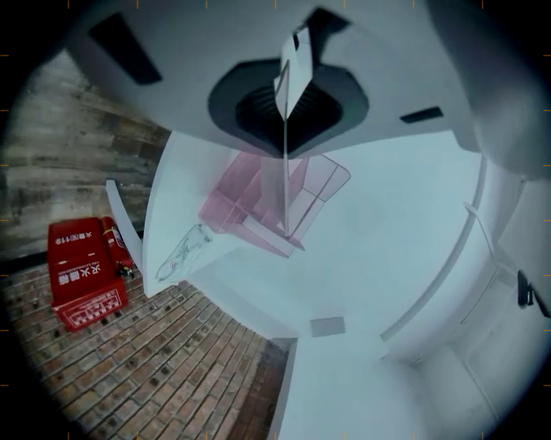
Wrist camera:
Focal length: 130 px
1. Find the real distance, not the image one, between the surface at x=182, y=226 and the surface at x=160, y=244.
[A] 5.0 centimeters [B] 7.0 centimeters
[B]
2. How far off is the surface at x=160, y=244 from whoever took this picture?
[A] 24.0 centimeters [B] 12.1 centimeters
[A]
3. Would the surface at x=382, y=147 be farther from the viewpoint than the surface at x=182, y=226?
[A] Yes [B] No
[A]
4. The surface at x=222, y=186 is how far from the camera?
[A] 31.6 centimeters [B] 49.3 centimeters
[A]
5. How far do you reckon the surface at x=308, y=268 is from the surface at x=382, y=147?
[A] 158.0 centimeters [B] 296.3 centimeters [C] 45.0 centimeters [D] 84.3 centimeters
[D]
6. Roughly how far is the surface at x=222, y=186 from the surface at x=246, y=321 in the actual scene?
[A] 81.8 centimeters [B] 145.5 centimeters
[A]
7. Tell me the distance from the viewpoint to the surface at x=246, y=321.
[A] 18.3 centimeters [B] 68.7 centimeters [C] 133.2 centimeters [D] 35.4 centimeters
[B]
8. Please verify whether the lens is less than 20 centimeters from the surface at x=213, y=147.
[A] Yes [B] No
[B]
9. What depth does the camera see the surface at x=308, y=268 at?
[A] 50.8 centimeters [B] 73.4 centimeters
[B]
